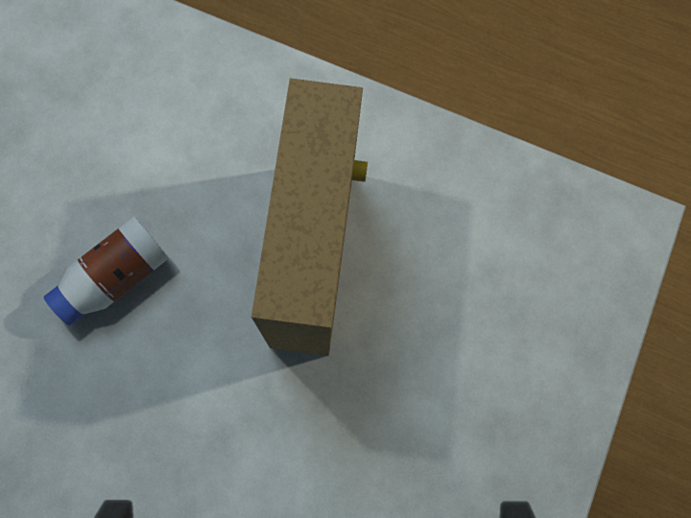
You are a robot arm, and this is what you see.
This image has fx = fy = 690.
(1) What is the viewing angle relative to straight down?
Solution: approx. 14°
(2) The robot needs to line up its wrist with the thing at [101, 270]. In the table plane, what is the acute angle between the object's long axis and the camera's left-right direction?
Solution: approx. 41°
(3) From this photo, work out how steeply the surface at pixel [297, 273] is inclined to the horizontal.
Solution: approx. 0°
